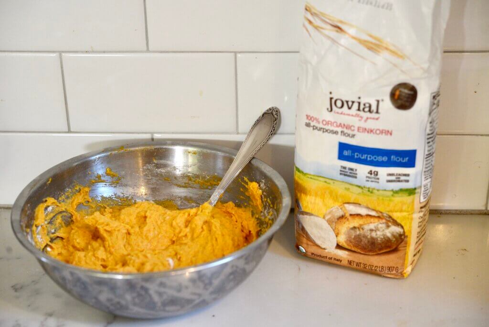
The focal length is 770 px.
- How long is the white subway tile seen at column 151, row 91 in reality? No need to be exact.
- 16 centimeters
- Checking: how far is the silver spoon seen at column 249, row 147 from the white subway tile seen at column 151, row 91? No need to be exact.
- 11 centimeters
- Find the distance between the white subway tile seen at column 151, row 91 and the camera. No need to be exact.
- 72 centimeters
